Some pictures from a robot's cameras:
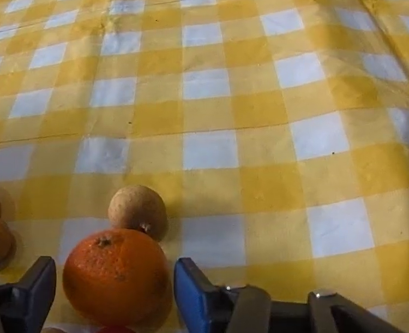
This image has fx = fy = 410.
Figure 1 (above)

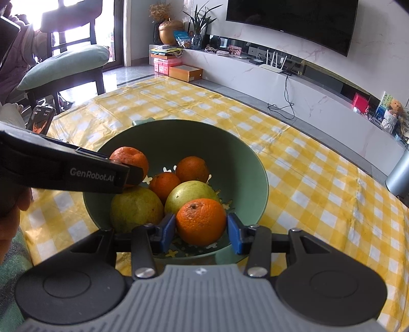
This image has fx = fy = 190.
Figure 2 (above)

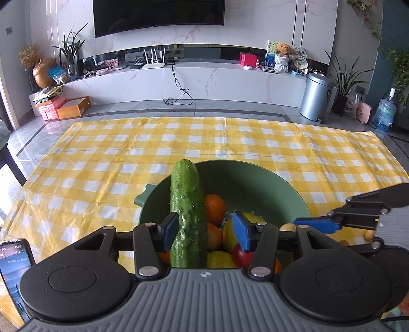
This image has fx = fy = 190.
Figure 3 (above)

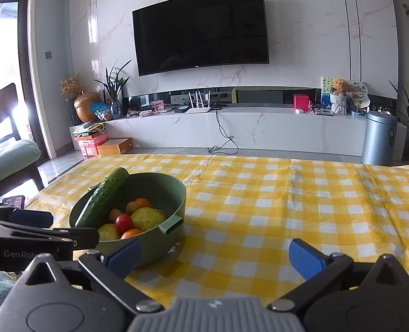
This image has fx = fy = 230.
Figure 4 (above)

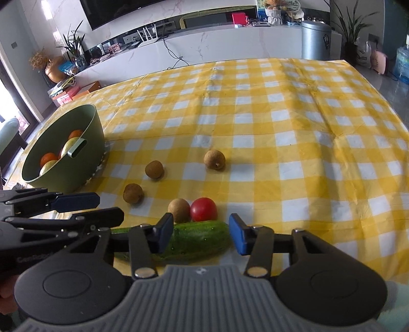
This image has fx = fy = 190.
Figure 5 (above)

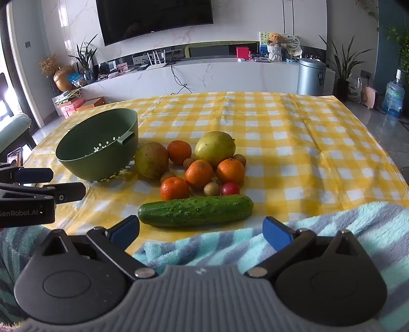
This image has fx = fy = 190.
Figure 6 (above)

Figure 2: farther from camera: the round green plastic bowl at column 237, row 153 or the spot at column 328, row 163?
the spot at column 328, row 163
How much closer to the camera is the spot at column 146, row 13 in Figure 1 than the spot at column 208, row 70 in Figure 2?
1.445 m
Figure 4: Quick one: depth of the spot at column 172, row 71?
2.018 m
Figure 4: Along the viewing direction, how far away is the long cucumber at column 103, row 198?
0.333 m
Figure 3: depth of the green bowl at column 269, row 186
0.255 m
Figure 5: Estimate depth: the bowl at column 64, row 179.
0.237 m
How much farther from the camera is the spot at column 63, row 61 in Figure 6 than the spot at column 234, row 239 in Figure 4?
1.384 m
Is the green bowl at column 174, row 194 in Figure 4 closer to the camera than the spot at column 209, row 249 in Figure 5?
no
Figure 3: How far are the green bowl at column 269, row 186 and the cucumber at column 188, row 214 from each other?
0.132 m
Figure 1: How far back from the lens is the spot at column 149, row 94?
0.262 m
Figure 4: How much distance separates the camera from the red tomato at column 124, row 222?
0.303 m
